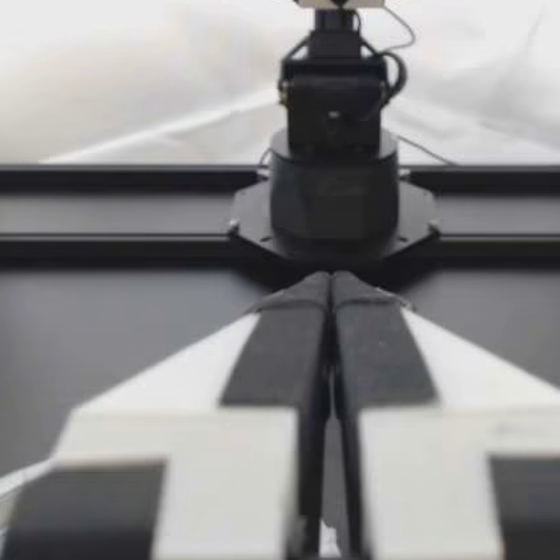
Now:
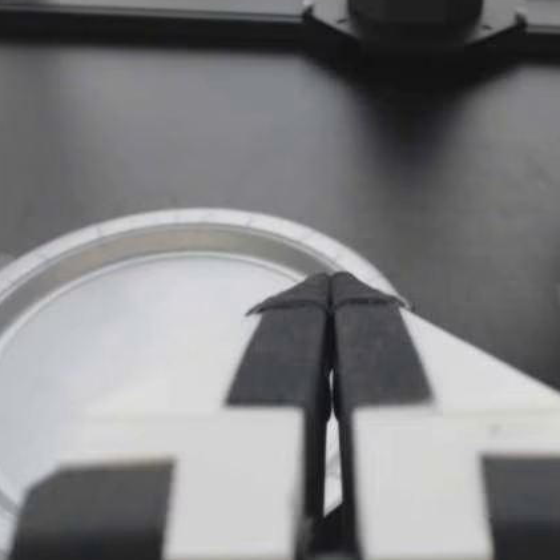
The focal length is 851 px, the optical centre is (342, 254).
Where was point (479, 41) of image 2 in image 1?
[396, 253]
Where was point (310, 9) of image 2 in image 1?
[236, 228]
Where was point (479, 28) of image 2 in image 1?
[395, 240]
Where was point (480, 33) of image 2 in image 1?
[397, 246]
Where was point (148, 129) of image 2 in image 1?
[77, 358]
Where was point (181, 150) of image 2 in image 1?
[110, 379]
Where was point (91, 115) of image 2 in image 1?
[20, 346]
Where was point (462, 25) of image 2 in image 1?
[379, 238]
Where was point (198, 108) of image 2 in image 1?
[128, 333]
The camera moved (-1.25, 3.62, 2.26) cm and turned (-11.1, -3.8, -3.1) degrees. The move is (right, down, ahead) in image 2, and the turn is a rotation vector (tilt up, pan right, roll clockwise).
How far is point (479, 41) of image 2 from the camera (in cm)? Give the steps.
Same point in image 1: (396, 253)
Lens distortion: small
With the camera's turn undone = (396, 253) rotated by (11.1, 3.8, 3.1) degrees = (459, 90)
Parallax in y = 90 - 41 = 49 px
Pixels from centre = 90 - 254 = -164 px
Depth = (focal length * move down - pixels from centre * move ahead) / parallax = (851 * 3.62 - (-164) * 2.26) / 49 = (3080.62 - (-370.64)) / 49 = 3451.26 / 49 = 70.4 cm
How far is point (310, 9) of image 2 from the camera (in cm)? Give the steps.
Same point in image 1: (236, 228)
Lens distortion: small
With the camera's turn undone = (236, 228) rotated by (11.1, 3.8, 3.1) degrees = (297, 56)
Parallax in y = 56 - 9 = 47 px
Pixels from centre = 56 - 254 = -198 px
Depth = (focal length * move down - pixels from centre * move ahead) / parallax = (851 * 3.62 - (-198) * 2.26) / 47 = (3080.62 - (-447.48)) / 47 = 3528.1 / 47 = 75.1 cm
